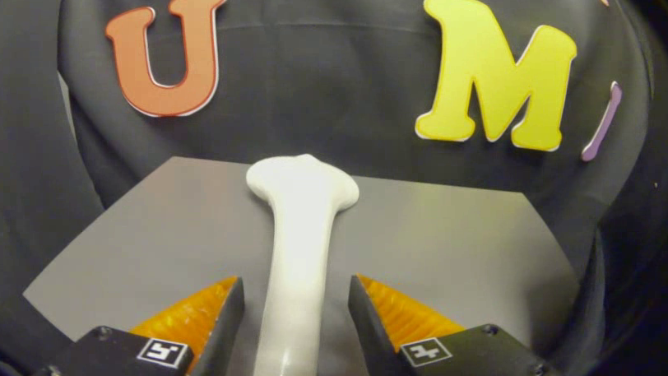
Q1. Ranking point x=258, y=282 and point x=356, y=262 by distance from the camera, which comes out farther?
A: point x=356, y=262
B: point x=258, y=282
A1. A

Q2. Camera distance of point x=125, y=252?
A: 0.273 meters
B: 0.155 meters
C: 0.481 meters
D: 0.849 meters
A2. B

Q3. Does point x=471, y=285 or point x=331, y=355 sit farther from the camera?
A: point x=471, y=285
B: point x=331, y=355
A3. A

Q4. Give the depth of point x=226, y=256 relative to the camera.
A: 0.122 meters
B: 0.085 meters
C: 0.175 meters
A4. C

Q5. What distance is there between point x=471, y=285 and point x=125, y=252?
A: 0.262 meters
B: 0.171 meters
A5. A

